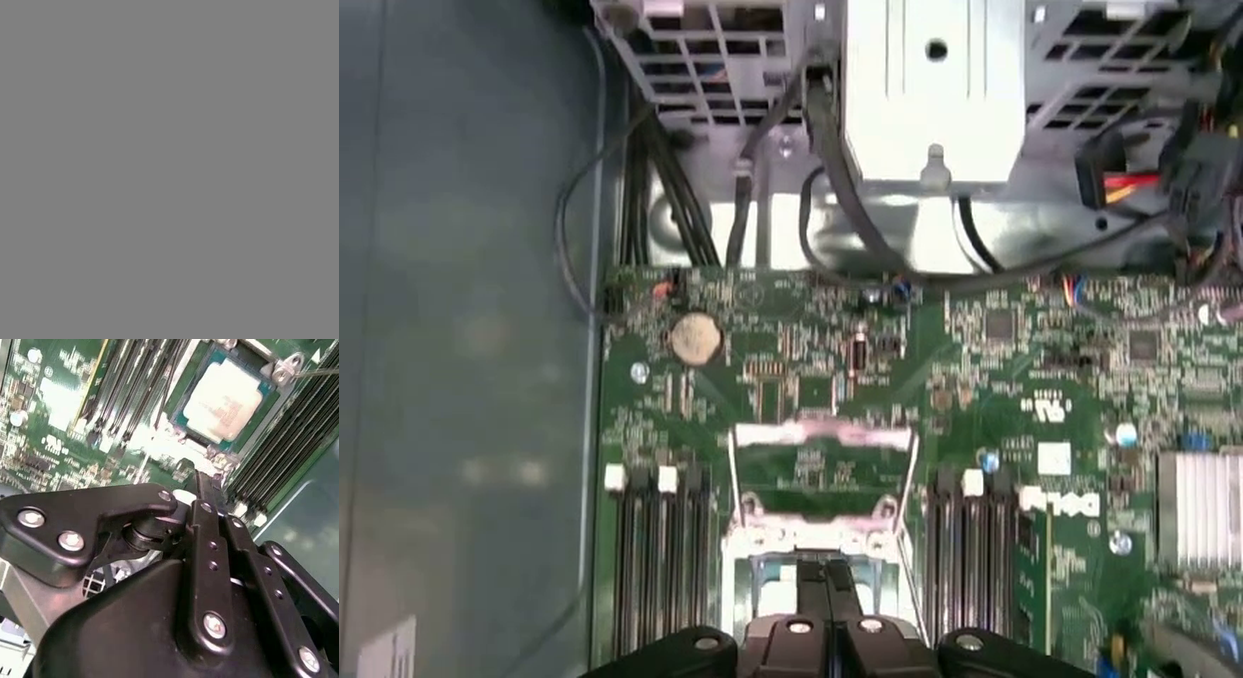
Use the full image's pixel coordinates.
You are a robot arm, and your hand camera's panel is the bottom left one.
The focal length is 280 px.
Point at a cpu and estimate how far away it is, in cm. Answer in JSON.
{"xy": [225, 398], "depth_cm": 18.6}
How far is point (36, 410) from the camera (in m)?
0.197
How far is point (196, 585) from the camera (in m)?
0.072
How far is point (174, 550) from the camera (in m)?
0.112
